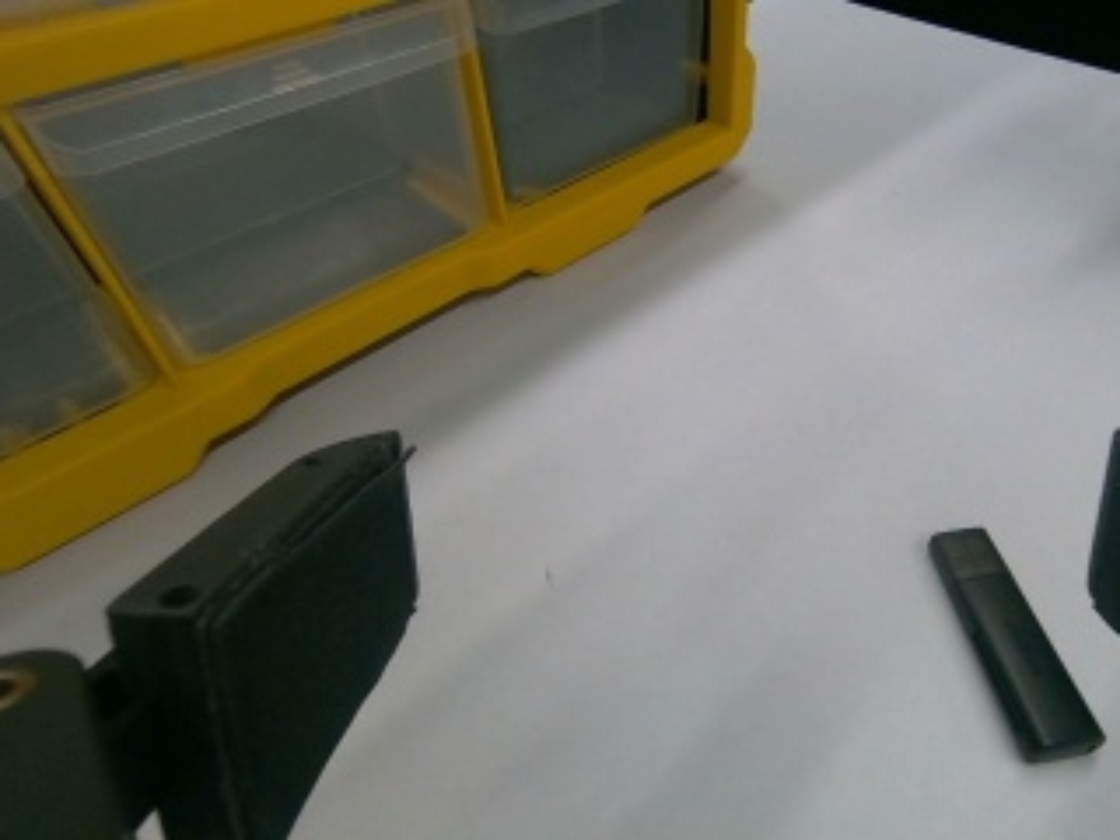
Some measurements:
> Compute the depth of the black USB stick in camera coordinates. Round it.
Approximately 0.17 m.
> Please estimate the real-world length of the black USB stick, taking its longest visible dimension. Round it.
Approximately 0.06 m.
